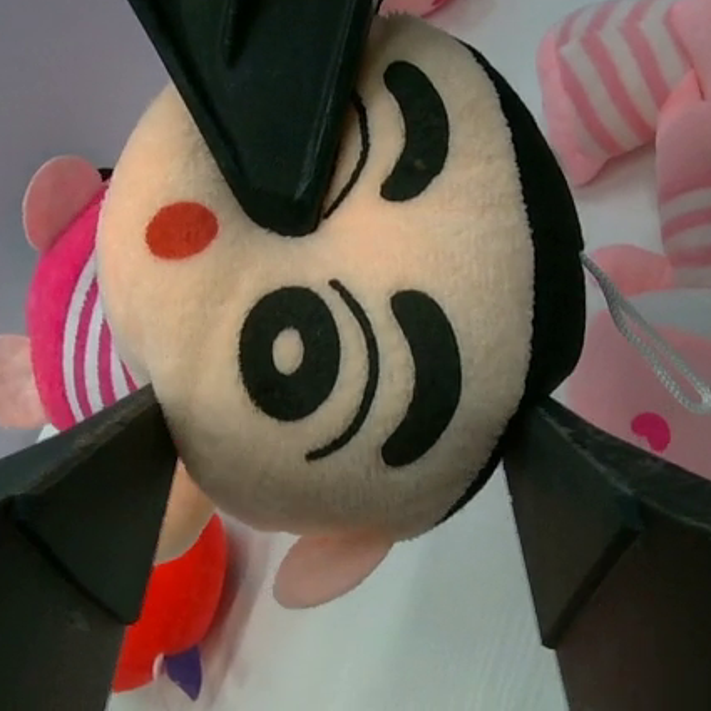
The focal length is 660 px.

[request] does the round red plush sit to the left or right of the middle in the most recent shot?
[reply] Left.
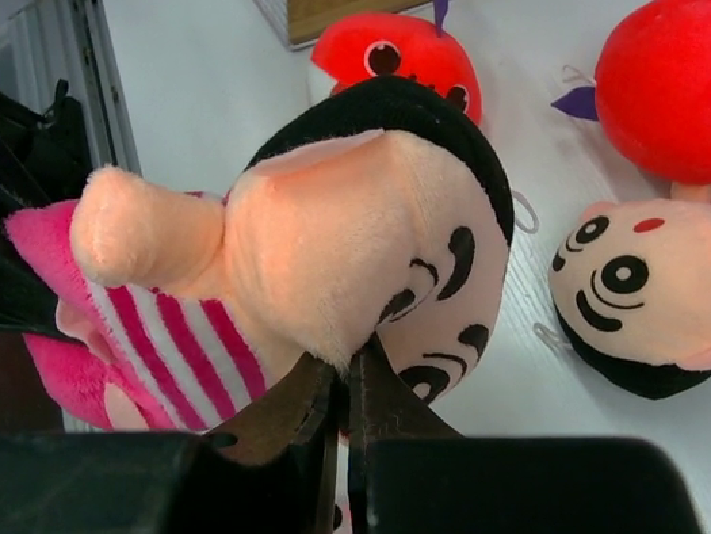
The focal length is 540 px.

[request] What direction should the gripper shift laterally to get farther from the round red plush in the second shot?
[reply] Left.
